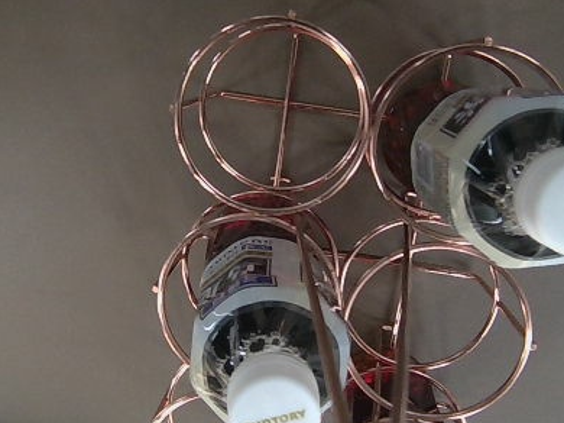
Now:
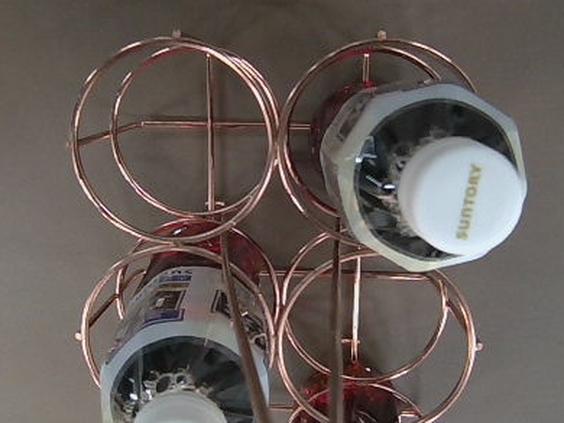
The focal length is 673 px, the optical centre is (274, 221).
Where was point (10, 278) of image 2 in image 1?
[13, 228]
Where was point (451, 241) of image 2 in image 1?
moved
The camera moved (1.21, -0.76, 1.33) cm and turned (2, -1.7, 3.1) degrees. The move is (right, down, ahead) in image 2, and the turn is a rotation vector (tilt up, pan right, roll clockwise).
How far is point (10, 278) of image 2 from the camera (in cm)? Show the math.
Same point in image 1: (13, 228)
Lens distortion: small
Without the rotation = (13, 228) rotated by (-2, 1.7, -3.1) degrees = (37, 265)
Disparity in x = 37 - 10 = 27 px
Pixels from centre = 37 - 274 = -237 px
Depth = (focal length * move right - pixels from centre * move ahead) / disparity = (673 * 1.21 - (-237) * 1.33) / 27 = (814.33 - (-315.21)) / 27 = 1129.54 / 27 = 41.8 cm
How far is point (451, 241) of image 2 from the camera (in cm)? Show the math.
Same point in image 1: it moved, so can't triangulate
Depth ~ 18.1 cm
